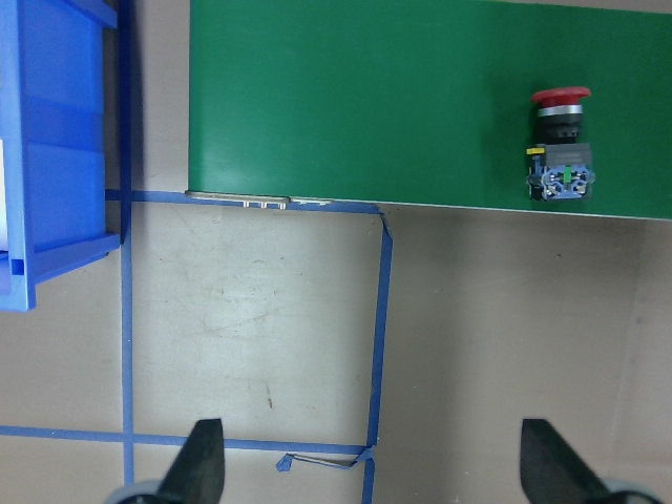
pixel x=29, y=141 depth value (inches): 12.7
pixel x=497, y=231 depth estimate (inches): 17.7
pixel x=259, y=316 ↔ pixel x=525, y=401 distance (inches): 10.7
depth at pixel x=197, y=252 (inches): 17.8
